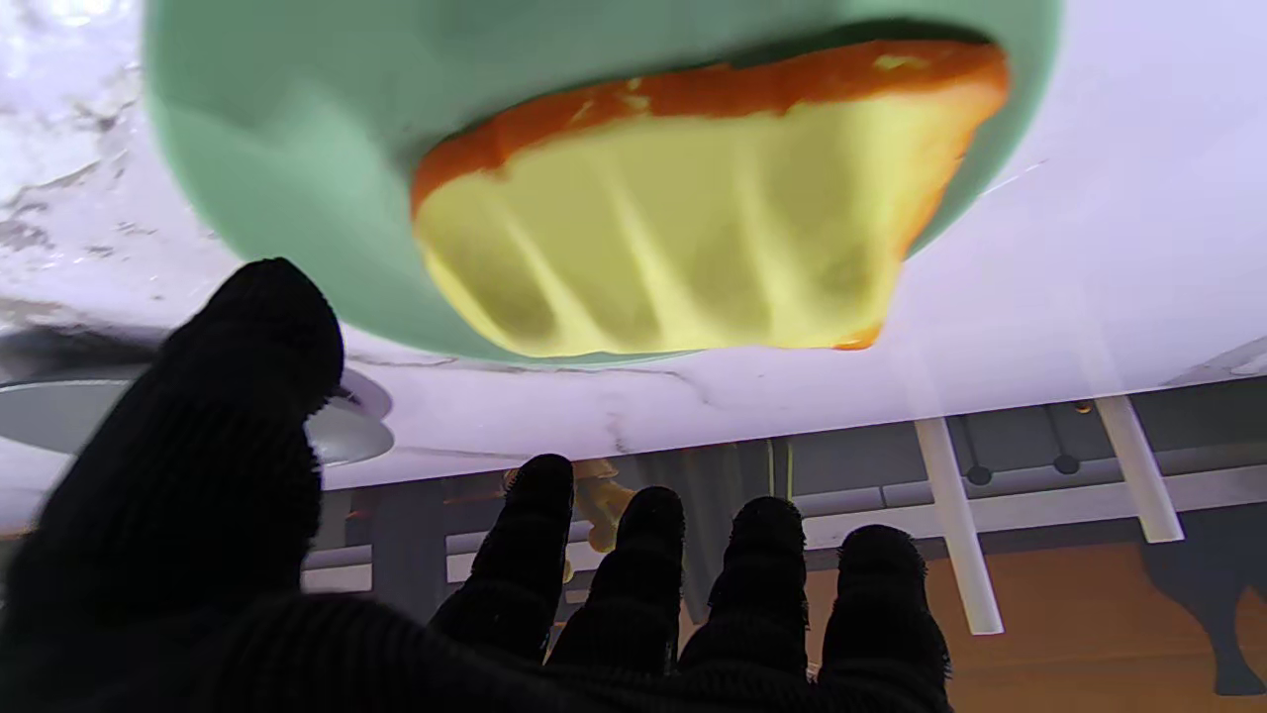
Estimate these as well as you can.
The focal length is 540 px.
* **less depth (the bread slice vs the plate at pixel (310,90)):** plate
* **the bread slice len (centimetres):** 12.6
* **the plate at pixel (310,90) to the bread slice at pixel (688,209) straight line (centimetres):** 8.3
